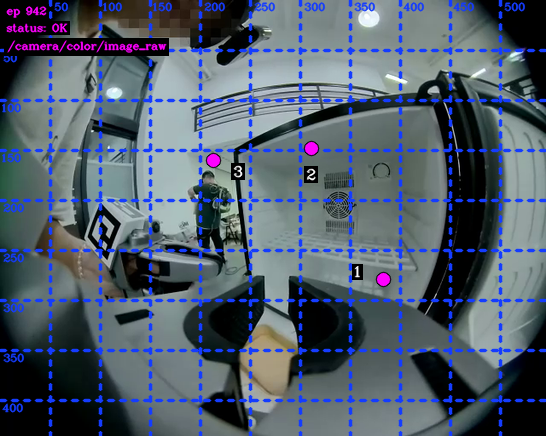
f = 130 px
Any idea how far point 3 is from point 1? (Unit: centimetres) 449.2 cm
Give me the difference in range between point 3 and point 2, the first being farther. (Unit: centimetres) 340.3 cm
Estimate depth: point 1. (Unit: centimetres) 29.0 cm
